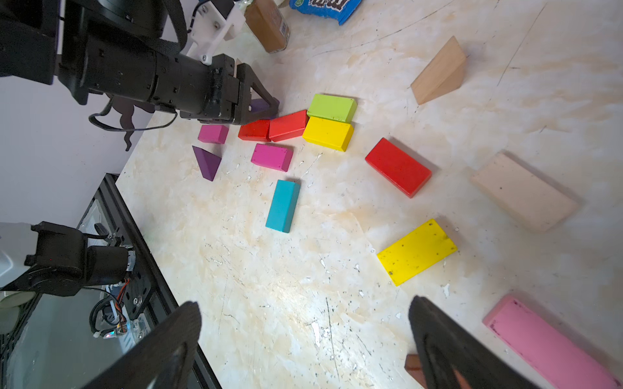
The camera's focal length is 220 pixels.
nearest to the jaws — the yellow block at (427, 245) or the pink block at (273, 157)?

The yellow block is the nearer one.

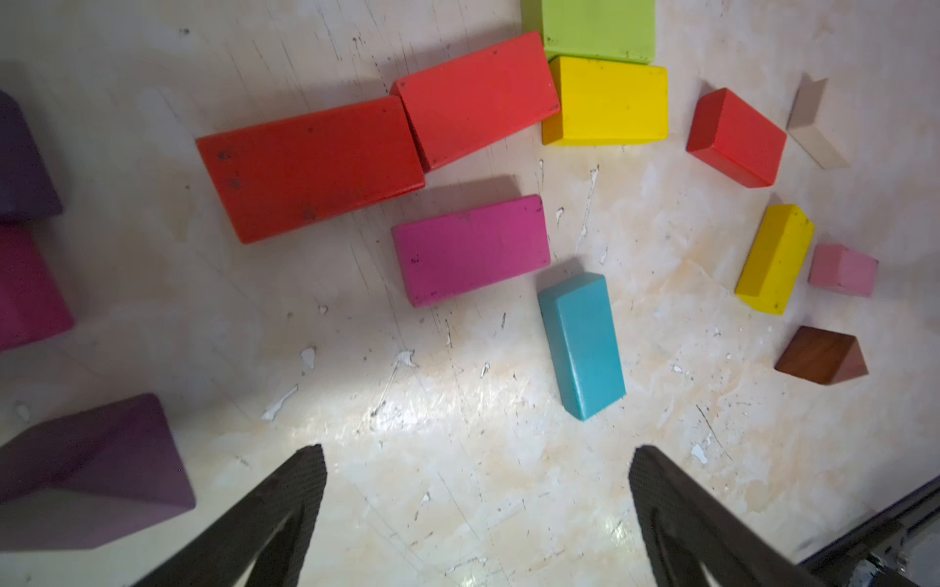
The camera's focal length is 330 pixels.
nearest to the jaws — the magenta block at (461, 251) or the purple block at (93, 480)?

The magenta block is the nearer one.

